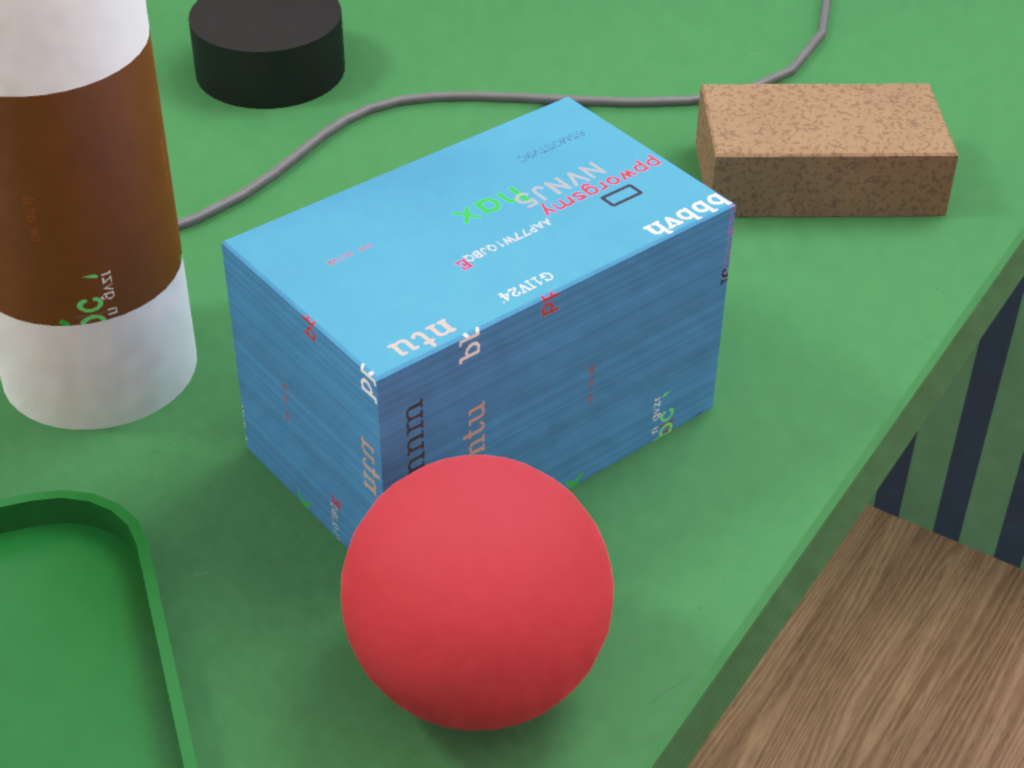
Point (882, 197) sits 59 cm from the camera.
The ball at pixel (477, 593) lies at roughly 38 cm from the camera.
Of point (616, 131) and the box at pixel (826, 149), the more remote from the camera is the box at pixel (826, 149).
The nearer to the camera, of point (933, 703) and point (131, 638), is point (131, 638).
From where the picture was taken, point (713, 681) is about 44 cm away.
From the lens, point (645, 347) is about 48 cm away.
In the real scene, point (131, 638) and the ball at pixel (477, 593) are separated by 11 cm, point to point.
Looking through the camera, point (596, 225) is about 46 cm away.
